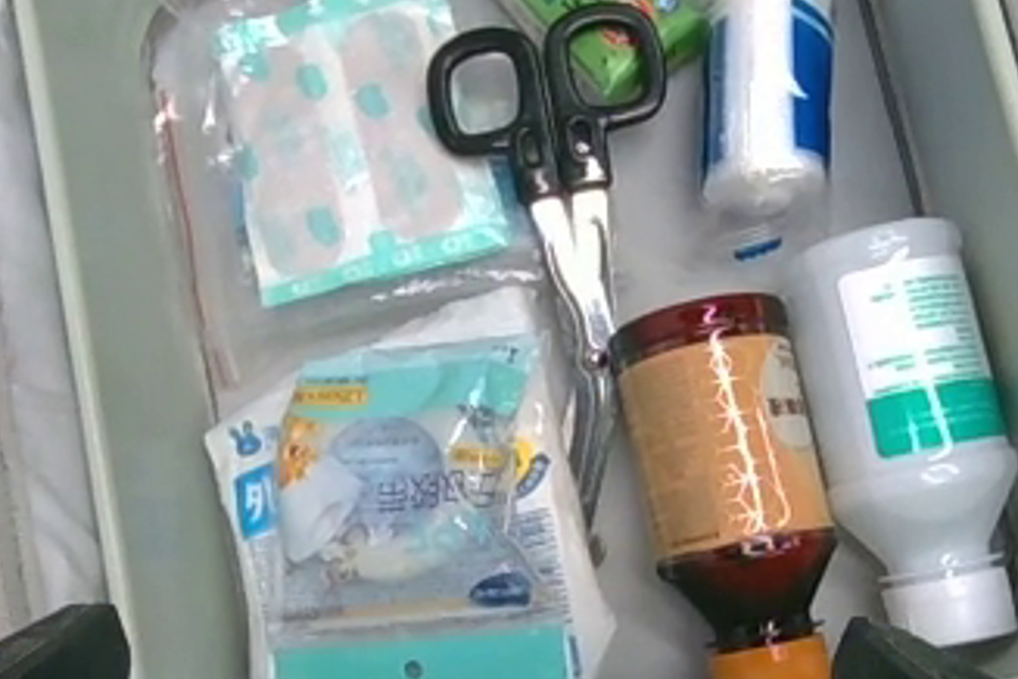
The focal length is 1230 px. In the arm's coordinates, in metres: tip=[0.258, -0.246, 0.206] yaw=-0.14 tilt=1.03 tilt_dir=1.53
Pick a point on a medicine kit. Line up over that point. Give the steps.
Medicine kit: pixel (88, 250)
Spot straight below the gripper: (583, 652)
Offset right in the picture ≈ -0.113 m
Offset up in the picture ≈ 0.094 m
Picture right, in the arm's axes = (cos(yaw), sin(yaw)) = (cos(-0.14), sin(-0.14)) = (0.990, -0.140)
Picture up, in the arm's axes = (-sin(yaw), cos(yaw)) = (0.140, 0.990)
Move = offset right × picture right + offset up × picture up = -0.113 × (0.990, -0.140) + 0.094 × (0.140, 0.990) = (-0.099, 0.109) m
Goal = tip + move = (0.258, -0.246) + (-0.099, 0.109) = (0.159, -0.137) m
Length of the move = √((-0.099)² + 0.109²) = 0.147 m
Lined up before the move (within 0.02 m)? 0.147 ≥ 0.02, so no
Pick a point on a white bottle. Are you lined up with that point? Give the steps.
White bottle: pixel (882, 313)
Spot straight below the gripper: (583, 652)
Offset right in the picture ≈ 0.072 m
Offset up in the picture ≈ 0.078 m
Picture right, in the arm's axes = (cos(yaw), sin(yaw)) = (cos(-0.14), sin(-0.14)) = (0.990, -0.140)
Picture up, in the arm's axes = (-sin(yaw), cos(yaw)) = (0.140, 0.990)
Move = offset right × picture right + offset up × picture up = 0.072 × (0.990, -0.140) + 0.078 × (0.140, 0.990) = (0.082, 0.067) m
Goal = tip + move = (0.258, -0.246) + (0.082, 0.067) = (0.340, -0.179) m
Length of the move = √(0.082² + 0.067²) = 0.106 m
Lined up (within 0.02 m)? 0.106 ≥ 0.02, so no
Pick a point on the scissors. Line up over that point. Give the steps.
Scissors: pixel (549, 141)
Spot straight below the gripper: (583, 652)
Offset right in the picture ≈ -0.009 m
Offset up in the picture ≈ 0.133 m
Picture right, in the arm's axes = (cos(yaw), sin(yaw)) = (cos(-0.14), sin(-0.14)) = (0.990, -0.140)
Picture up, in the arm's axes = (-sin(yaw), cos(yaw)) = (0.140, 0.990)
Move = offset right × picture right + offset up × picture up = -0.009 × (0.990, -0.140) + 0.133 × (0.140, 0.990) = (0.010, 0.133) m
Goal = tip + move = (0.258, -0.246) + (0.010, 0.133) = (0.268, -0.113) m
Length of the move = √(0.010² + 0.133²) = 0.133 m
Lined up before the move (within 0.02 m)? 0.133 ≥ 0.02, so no
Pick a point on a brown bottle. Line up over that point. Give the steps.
Brown bottle: pixel (717, 412)
Spot straight below the gripper: (583, 652)
Offset right in the picture ≈ 0.033 m
Offset up in the picture ≈ 0.056 m
Picture right, in the arm's axes = (cos(yaw), sin(yaw)) = (cos(-0.14), sin(-0.14)) = (0.990, -0.140)
Picture up, in the arm's axes = (-sin(yaw), cos(yaw)) = (0.140, 0.990)
Move = offset right × picture right + offset up × picture up = 0.033 × (0.990, -0.140) + 0.056 × (0.140, 0.990) = (0.041, 0.051) m
Goal = tip + move = (0.258, -0.246) + (0.041, 0.051) = (0.299, -0.195) m
Length of the move = √(0.041² + 0.051²) = 0.065 m
Lined up before the move (within 0.02 m)? 0.065 ≥ 0.02, so no
